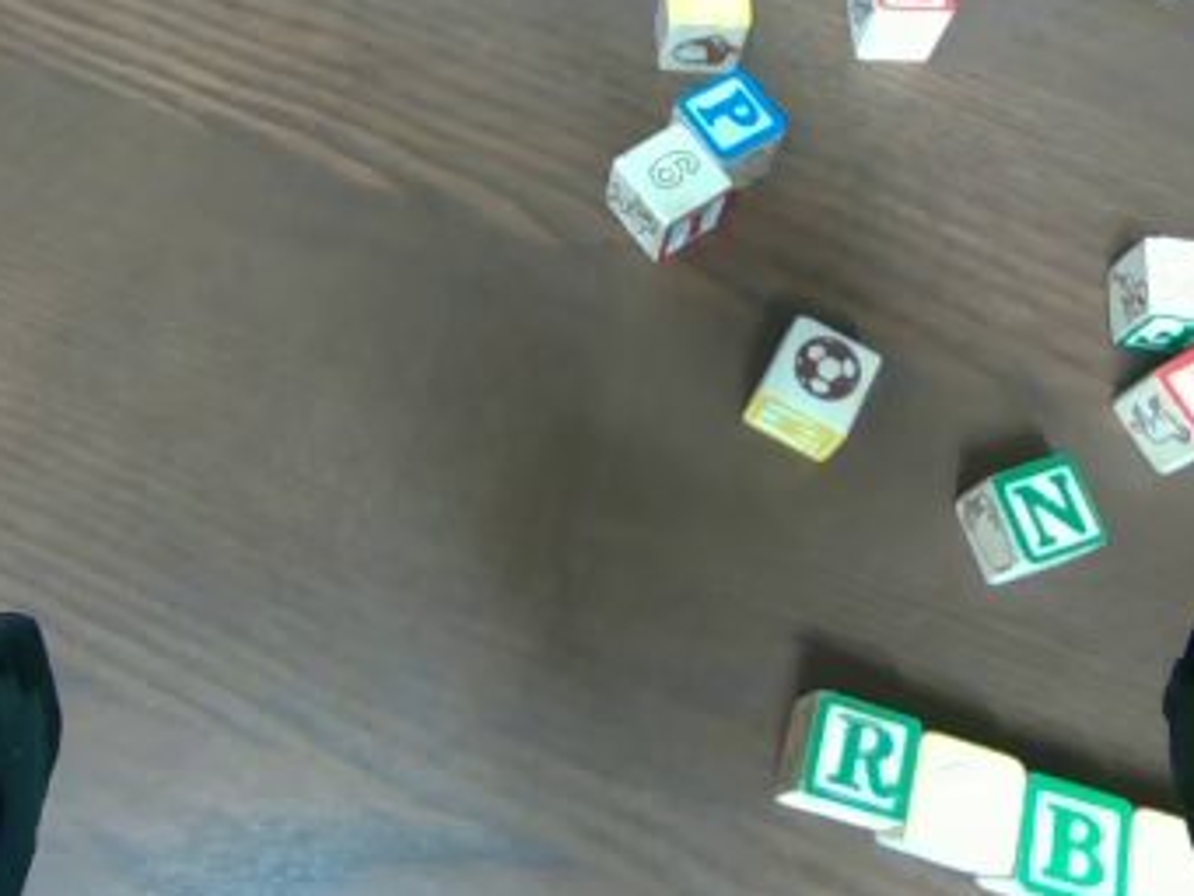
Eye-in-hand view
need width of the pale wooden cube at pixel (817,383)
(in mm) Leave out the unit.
30

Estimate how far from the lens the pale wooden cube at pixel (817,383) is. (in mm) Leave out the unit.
354

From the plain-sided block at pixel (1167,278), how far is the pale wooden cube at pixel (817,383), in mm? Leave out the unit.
131

